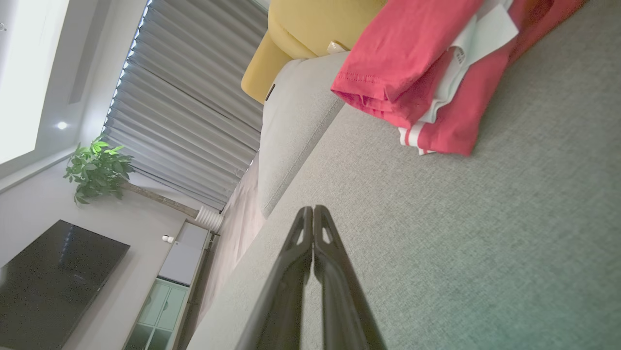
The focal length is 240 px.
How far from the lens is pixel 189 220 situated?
10.163ft

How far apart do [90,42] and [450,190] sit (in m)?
4.181

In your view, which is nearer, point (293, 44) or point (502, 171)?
point (502, 171)

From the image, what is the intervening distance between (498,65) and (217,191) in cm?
434.2

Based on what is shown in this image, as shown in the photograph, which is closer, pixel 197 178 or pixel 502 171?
pixel 502 171

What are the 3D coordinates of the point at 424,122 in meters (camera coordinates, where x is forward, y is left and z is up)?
(0.171, -0.082, 0.052)

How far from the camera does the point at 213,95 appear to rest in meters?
3.427

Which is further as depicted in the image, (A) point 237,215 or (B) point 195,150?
(B) point 195,150

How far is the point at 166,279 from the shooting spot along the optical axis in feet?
7.456

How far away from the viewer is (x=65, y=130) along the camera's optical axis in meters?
3.063

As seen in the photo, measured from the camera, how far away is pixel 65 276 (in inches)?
78.75

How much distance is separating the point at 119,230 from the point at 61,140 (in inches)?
64.16

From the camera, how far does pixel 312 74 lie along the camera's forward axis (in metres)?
0.886

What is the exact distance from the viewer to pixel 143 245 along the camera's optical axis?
283.7 centimetres

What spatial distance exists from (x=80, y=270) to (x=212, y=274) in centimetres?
116.5

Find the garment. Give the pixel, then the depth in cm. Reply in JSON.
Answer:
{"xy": [402, 63], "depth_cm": 17.3}

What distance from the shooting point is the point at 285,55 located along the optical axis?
2.523m

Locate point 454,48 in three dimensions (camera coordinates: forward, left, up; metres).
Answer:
(0.153, -0.094, 0.095)
